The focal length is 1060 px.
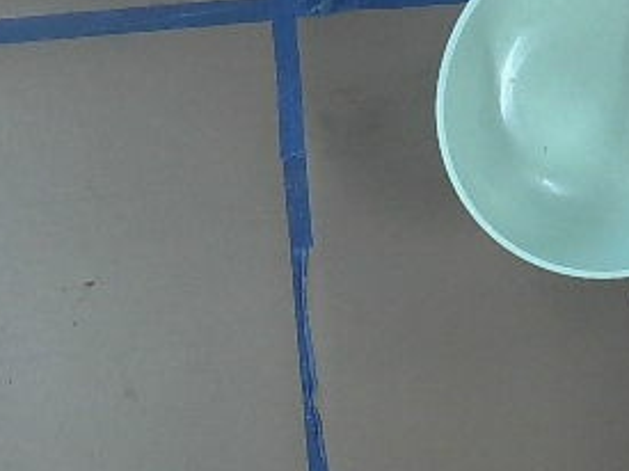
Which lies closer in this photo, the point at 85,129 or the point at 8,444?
the point at 85,129

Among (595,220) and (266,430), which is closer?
(595,220)

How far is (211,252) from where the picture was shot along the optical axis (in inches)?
18.35

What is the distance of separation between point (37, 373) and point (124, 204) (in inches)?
3.45

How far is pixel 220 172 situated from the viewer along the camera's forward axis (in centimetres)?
45.9

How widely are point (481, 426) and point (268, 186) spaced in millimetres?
148

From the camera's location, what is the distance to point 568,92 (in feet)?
1.476

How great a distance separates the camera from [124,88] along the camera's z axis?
45.0 centimetres

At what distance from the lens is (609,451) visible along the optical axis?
490 mm

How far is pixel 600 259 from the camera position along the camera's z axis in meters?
0.420

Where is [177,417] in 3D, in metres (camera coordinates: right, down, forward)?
(-0.062, 0.083, 0.482)

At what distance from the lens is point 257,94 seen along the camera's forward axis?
1.483ft

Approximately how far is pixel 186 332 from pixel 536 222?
0.527ft

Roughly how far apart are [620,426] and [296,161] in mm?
194

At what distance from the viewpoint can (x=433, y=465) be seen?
49.0 cm

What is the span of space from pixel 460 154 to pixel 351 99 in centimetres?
6.3

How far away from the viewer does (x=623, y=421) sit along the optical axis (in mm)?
487

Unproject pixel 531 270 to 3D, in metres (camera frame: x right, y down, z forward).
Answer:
(0.097, 0.016, 0.471)

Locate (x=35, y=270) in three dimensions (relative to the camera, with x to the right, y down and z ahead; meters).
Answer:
(-0.122, 0.016, 0.466)

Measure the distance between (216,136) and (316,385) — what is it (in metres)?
0.121
